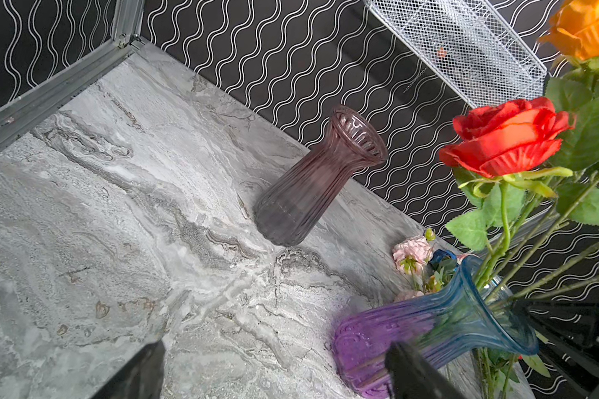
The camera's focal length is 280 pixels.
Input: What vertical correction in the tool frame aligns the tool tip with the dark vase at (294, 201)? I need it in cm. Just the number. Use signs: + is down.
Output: 10.0
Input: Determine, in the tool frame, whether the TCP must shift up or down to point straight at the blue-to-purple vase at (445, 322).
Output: down
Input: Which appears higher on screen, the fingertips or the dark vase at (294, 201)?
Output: the dark vase at (294, 201)
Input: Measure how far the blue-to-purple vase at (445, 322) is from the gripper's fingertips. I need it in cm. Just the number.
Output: 28.6
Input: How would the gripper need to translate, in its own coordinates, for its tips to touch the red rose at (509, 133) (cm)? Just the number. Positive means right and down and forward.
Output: (17.4, -3.7, 14.9)
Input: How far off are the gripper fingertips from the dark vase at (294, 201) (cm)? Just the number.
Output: 33.6
